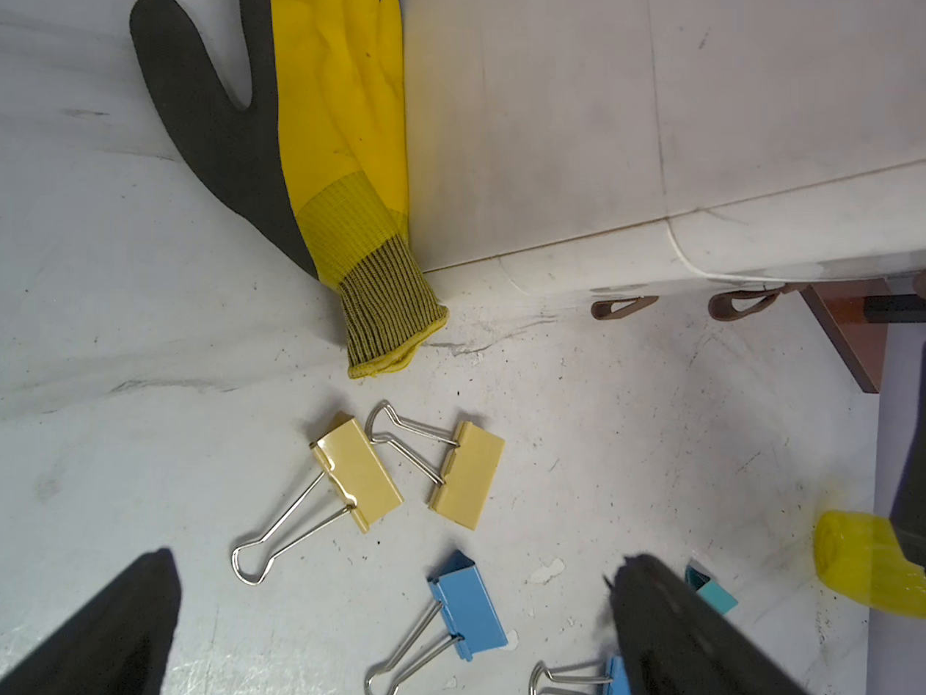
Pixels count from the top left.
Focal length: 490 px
As seen in the photo, from the yellow clips seen at (358, 475) the gripper is off to the right.
The displacement taking the blue clip seen at (467, 605) to the yellow clips seen at (358, 475), expressed in the camera's left/right, up/down and forward/back, is 0.058 m to the left, 0.080 m up and 0.033 m back.
